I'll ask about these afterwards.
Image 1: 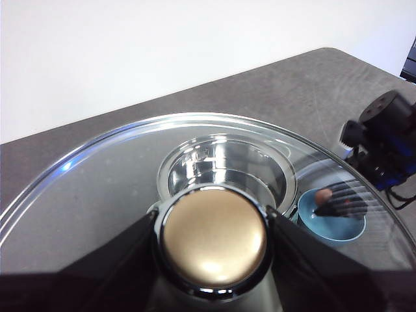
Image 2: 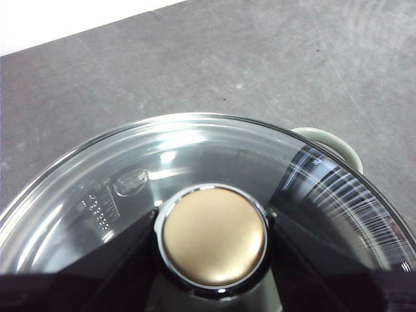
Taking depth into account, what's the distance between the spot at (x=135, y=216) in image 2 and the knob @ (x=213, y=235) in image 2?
4.3 inches
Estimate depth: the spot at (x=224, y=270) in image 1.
3.7 inches
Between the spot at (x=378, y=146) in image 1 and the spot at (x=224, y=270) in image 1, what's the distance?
17.1 inches
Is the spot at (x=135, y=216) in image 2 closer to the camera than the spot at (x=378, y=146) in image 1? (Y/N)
Y
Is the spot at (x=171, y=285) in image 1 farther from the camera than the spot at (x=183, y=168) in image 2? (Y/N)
N
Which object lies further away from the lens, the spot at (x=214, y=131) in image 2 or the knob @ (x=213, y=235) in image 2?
the spot at (x=214, y=131) in image 2
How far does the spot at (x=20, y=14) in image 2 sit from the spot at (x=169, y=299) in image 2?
21.2 inches
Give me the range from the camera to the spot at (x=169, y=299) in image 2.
4.3 inches
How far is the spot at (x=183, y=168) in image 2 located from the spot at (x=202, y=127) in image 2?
1.3 inches
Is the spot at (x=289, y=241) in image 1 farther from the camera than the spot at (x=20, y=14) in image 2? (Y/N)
N
